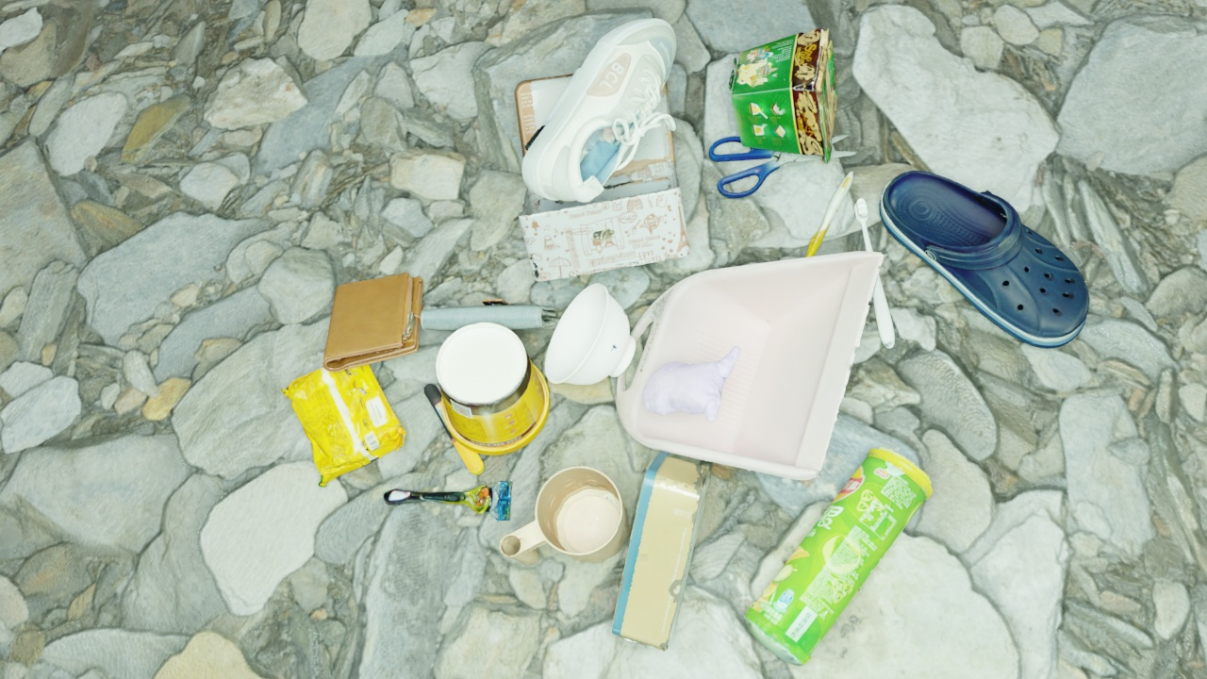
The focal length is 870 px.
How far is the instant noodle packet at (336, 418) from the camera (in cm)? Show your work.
Edge pixels: (317, 369), (365, 464)
Real size across the line of sight ~ 11.9 cm
Apparent size = sqrt((365 - 317)**2 + (464 - 369)**2) = 106 px
Distance from the camera = focal length * real size / apparent size = 870 * 11.9 / 106 = 97.7 cm
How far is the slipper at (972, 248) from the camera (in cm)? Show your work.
Edge pixels: (898, 175), (1080, 331)
Real size across the line of sight ~ 25.4 cm
Apparent size = sqrt((1080 - 898)**2 + (331 - 175)**2) = 240 px
Distance from the camera = focal length * real size / apparent size = 870 * 25.4 / 240 = 92.1 cm
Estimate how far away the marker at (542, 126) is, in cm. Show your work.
Edge pixels: (568, 75), (525, 152)
Real size across the line of sight ~ 9.6 cm
Apparent size = sqrt((568 - 525)**2 + (152 - 75)**2) = 88 px
Distance from the camera = focal length * real size / apparent size = 870 * 9.6 / 88 = 94.9 cm
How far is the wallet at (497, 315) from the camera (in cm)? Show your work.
Edge pixels: (420, 318), (557, 315)
Real size across the line of sight ~ 15.1 cm
Apparent size = sqrt((557 - 420)**2 + (318 - 315)**2) = 137 px
Distance from the camera = focal length * real size / apparent size = 870 * 15.1 / 137 = 95.9 cm
